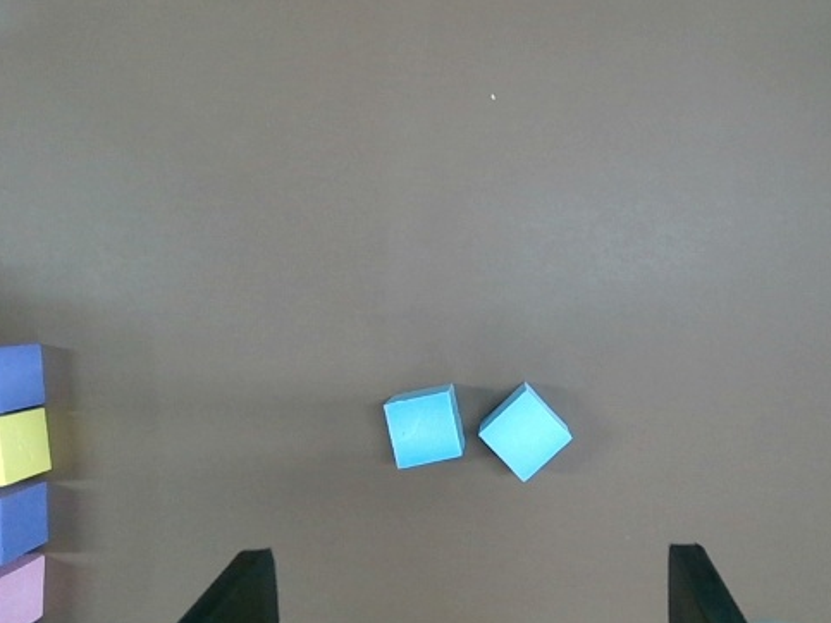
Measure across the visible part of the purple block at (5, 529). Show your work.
True span ≈ 6.6 cm
Edge pixels: (5, 489), (5, 563)
Span in the image = 563 - 489 = 74 px
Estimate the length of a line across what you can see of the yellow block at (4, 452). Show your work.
True span ≈ 6.3 cm
Edge pixels: (0, 416), (8, 484)
Span in the image = sqrt((8 - 0)^2 + (484 - 416)^2) = 68 px
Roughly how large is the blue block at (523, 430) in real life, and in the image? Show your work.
True span ≈ 6.4 cm
Edge pixels: (501, 406), (549, 458)
Span in the image = sqrt((549 - 501)^2 + (458 - 406)^2) = 71 px
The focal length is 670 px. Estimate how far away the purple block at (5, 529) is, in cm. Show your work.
Distance = focal length * true span / span in the image = 670 * 6.6 / 74 = 59.8 cm
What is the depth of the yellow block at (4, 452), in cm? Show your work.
Distance = focal length * true span / span in the image = 670 * 6.3 / 68 = 62.1 cm
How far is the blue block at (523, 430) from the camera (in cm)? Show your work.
Distance = focal length * true span / span in the image = 670 * 6.4 / 71 = 60.4 cm
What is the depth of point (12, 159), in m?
0.645
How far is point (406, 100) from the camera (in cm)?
64.3
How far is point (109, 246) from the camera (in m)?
0.648
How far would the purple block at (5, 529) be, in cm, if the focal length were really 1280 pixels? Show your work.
Distance = focal length * true span / span in the image = 1280 * 6.6 / 74 = 114.2 cm
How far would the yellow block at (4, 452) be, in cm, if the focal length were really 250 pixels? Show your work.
Distance = focal length * true span / span in the image = 250 * 6.3 / 68 = 23.2 cm
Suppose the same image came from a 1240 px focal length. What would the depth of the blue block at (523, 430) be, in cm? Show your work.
Distance = focal length * true span / span in the image = 1240 * 6.4 / 71 = 111.8 cm
